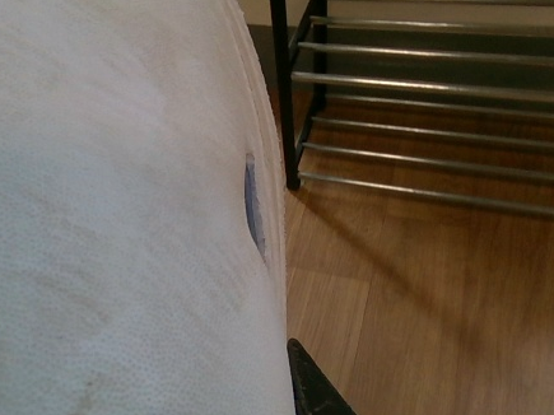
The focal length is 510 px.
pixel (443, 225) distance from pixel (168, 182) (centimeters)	62.7
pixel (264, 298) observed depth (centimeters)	7.5
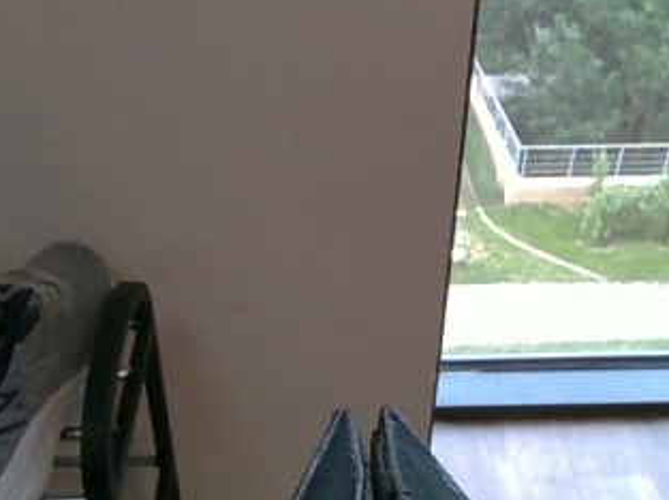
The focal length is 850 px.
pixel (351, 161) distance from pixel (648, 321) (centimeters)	84.4
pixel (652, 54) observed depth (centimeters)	103.1
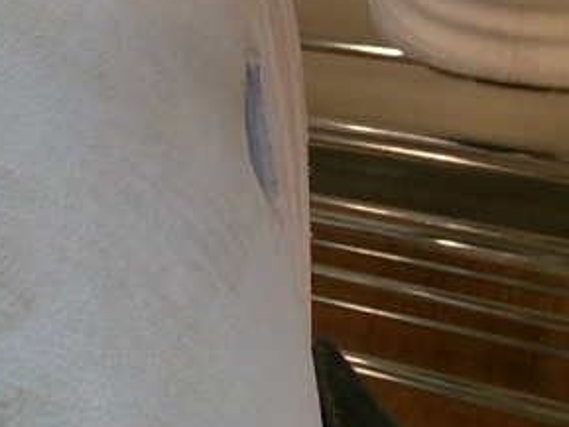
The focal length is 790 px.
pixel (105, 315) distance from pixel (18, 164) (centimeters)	1.4
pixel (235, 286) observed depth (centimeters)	7.1
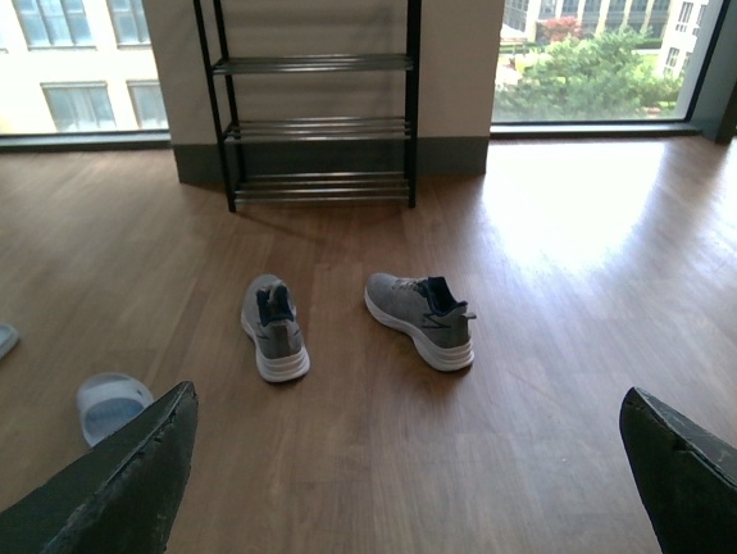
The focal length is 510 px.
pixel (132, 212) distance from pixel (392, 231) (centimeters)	70.2
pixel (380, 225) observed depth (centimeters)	128.7
